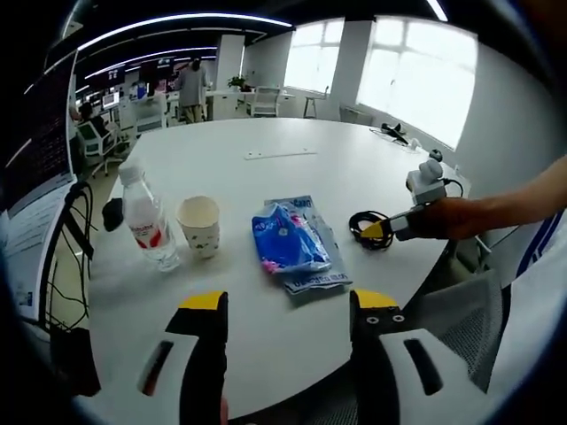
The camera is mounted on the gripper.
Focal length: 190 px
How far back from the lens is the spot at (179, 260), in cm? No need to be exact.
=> Approximately 26 centimetres.
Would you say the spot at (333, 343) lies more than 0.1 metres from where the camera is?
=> Yep.
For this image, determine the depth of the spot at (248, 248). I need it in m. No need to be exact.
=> Approximately 0.31 metres.
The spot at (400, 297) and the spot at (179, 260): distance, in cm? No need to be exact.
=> Approximately 39 centimetres.
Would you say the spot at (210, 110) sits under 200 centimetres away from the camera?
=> Nope.
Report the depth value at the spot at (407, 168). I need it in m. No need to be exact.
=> Approximately 0.81 metres.
